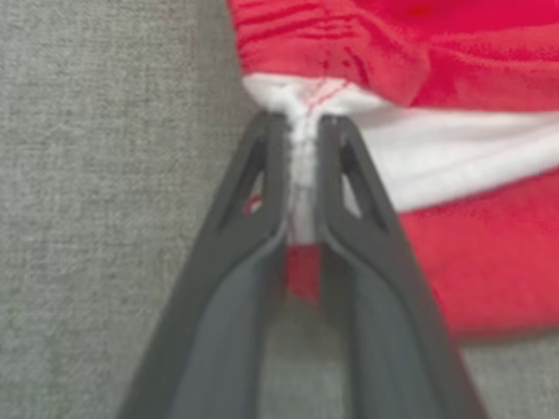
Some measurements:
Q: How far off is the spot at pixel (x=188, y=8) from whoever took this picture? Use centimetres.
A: About 13.8 centimetres
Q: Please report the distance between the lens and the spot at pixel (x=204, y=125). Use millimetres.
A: About 130 millimetres
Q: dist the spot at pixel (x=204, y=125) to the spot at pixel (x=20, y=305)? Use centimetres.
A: About 4.6 centimetres
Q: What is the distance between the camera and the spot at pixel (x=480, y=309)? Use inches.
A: About 4.9 inches
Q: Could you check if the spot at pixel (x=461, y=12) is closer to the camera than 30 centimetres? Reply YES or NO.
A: YES
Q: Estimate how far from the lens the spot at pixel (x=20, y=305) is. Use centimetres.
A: About 11.5 centimetres
